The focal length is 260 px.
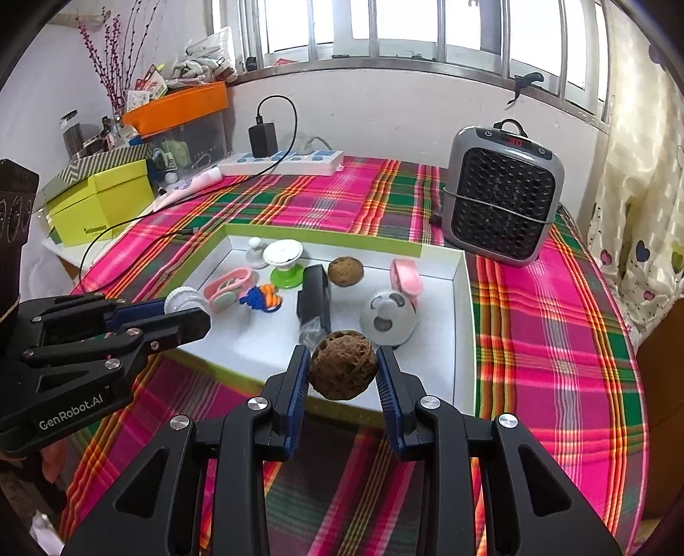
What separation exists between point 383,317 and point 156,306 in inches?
5.84

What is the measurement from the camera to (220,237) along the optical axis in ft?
0.831

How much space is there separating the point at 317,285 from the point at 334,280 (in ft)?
0.083

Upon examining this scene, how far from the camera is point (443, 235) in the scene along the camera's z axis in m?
0.269

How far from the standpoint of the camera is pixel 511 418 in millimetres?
62

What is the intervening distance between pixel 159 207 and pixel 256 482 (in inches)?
19.28

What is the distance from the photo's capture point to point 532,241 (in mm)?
202

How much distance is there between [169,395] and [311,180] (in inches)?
14.46

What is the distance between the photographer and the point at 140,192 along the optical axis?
39.0 centimetres

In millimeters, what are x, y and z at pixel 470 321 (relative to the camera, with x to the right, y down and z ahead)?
(86, 23, 157)

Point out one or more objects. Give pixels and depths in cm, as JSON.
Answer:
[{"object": "walnut", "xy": [343, 370], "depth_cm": 10.1}]

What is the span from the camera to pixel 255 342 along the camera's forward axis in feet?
0.626

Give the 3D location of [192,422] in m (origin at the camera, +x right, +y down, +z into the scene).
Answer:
(-0.046, 0.042, 0.065)

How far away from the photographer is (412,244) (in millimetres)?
215

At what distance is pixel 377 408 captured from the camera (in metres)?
0.153

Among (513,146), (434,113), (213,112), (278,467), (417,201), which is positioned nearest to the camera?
(278,467)

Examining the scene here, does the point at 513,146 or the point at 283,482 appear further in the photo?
the point at 513,146
